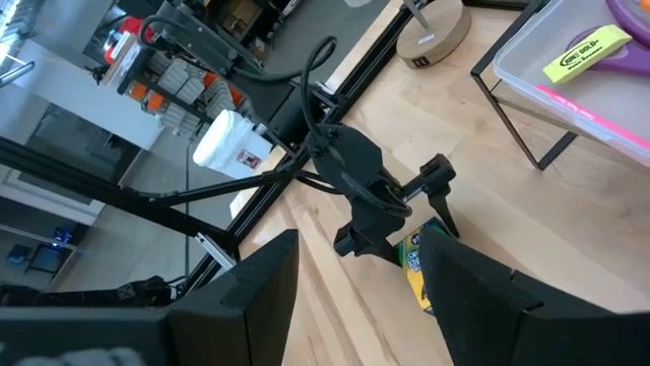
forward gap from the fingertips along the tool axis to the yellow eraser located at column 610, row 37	154 millimeters
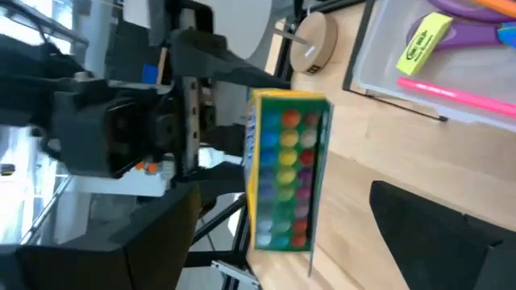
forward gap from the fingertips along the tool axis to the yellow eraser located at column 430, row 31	133 millimeters
